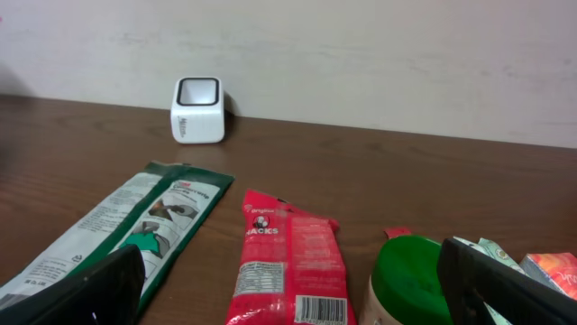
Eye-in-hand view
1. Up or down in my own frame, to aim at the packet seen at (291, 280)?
Down
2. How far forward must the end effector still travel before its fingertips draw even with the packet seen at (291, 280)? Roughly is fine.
11 cm
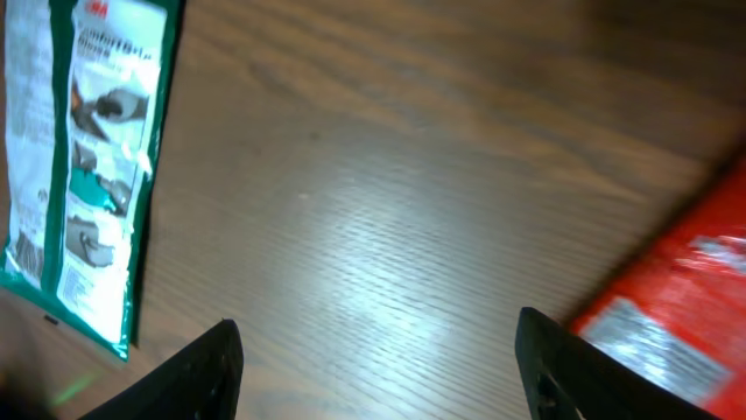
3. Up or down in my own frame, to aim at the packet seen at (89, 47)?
Up
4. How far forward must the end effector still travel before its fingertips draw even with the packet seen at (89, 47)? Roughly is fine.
17 cm
